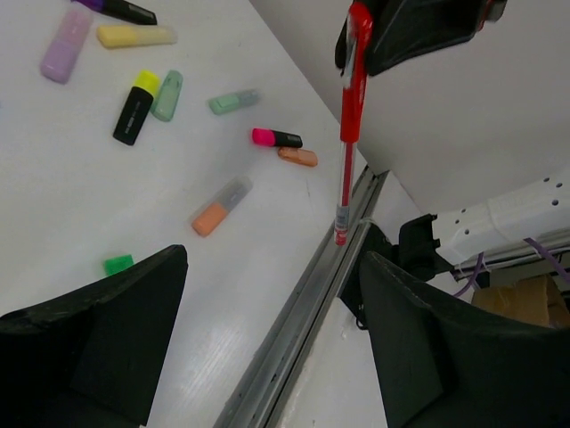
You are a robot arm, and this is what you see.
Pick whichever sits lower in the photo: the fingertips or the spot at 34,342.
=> The spot at 34,342 is lower in the photo.
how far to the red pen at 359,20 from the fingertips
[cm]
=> I'd put it at 11.1 cm.
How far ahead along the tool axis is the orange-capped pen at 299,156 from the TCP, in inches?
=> Estimated 14.4 in.
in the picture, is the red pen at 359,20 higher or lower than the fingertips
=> The red pen at 359,20 is higher in the picture.
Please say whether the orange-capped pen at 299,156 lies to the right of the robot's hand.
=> Yes.
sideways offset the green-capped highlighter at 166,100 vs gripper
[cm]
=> 14.4 cm to the left, more or less.
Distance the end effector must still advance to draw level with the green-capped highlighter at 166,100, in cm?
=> Around 30.6 cm forward.
